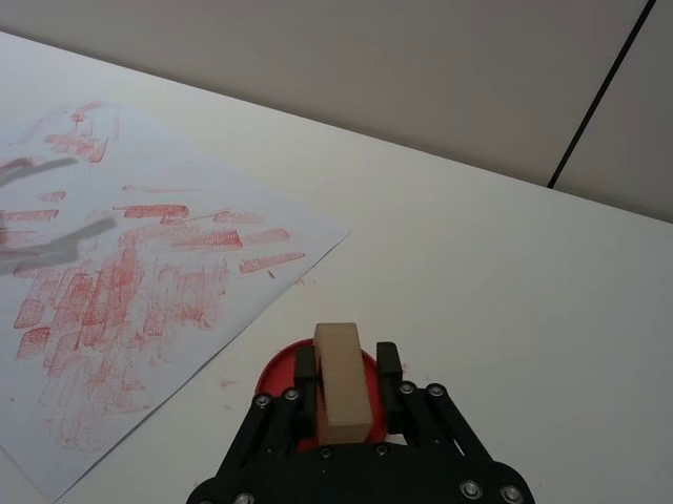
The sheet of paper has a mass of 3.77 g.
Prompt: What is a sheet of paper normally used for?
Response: It is normally used for writing, drawing or printing on.

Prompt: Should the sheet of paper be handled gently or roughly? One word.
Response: Gently

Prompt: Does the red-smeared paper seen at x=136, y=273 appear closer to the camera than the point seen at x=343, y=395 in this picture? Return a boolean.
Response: False

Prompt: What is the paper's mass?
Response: 3.77 g

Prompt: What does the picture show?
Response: A black gripper is around a wooden block above a round red object on a white surface, next to a white sheet covered in red marks.

